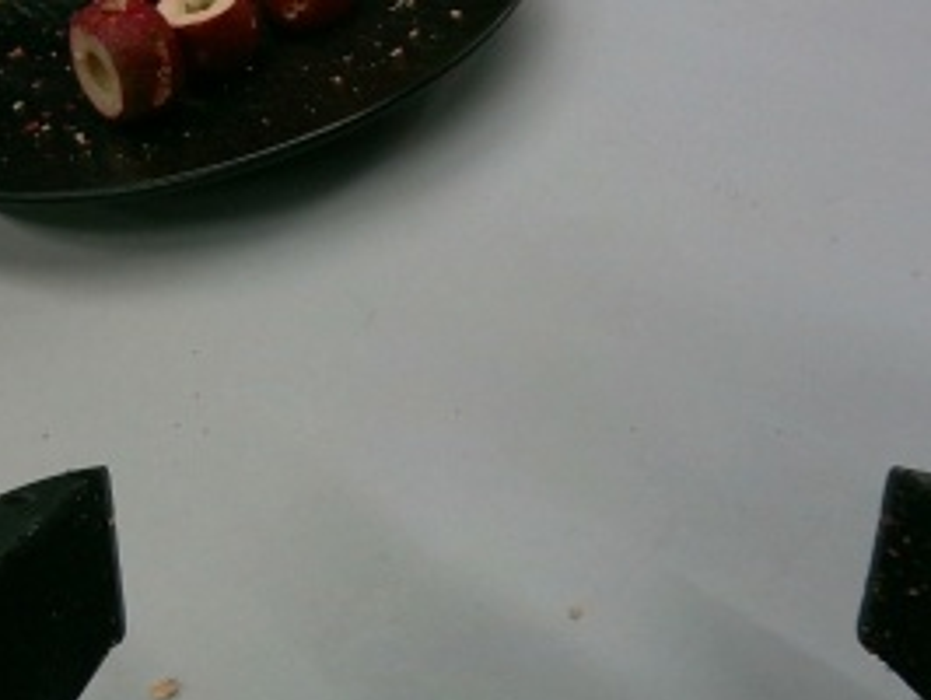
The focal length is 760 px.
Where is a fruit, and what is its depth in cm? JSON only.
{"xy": [124, 43], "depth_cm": 18.7}
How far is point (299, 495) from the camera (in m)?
0.143
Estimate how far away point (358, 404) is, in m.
0.154
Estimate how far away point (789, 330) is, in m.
0.150
